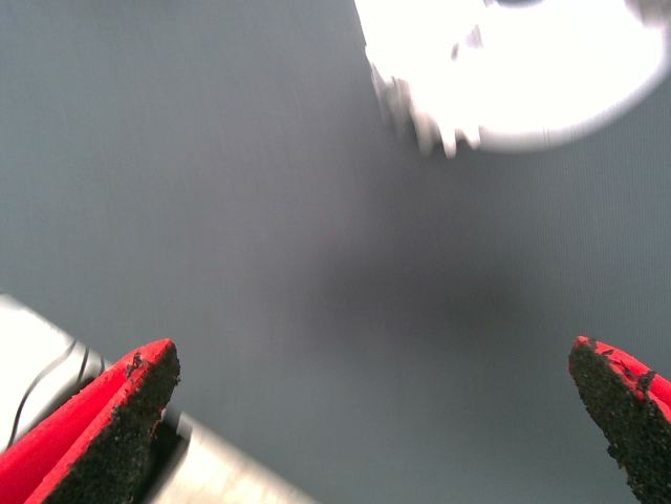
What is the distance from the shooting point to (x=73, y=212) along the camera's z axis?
0.711ft

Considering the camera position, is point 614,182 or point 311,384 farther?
point 311,384

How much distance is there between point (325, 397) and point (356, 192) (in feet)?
0.41

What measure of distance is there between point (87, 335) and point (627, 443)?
25.9cm

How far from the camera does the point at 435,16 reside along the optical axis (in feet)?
0.56

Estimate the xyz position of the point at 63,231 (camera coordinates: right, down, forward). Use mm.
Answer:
(-154, -8, 220)

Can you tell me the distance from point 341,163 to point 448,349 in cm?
11.7

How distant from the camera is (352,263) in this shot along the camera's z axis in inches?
8.30

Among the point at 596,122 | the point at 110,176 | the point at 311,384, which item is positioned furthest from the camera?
the point at 311,384

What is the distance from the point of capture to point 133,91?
0.20m

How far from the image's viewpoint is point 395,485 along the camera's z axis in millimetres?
261

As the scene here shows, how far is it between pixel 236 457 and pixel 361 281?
155 millimetres

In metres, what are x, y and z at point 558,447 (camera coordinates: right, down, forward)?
(0.129, 0.120, 0.238)

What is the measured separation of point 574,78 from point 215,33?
6.47 inches

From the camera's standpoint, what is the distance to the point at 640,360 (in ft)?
0.72

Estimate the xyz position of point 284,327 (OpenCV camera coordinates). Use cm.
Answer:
(-3.3, 4.6, 22.9)

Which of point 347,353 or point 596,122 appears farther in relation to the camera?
point 347,353

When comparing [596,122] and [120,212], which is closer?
[596,122]

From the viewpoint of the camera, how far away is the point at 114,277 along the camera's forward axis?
225 mm

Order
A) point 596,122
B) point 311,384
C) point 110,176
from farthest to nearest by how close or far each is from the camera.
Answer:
point 311,384, point 110,176, point 596,122

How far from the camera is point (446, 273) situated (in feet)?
0.68

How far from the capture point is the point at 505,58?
178mm
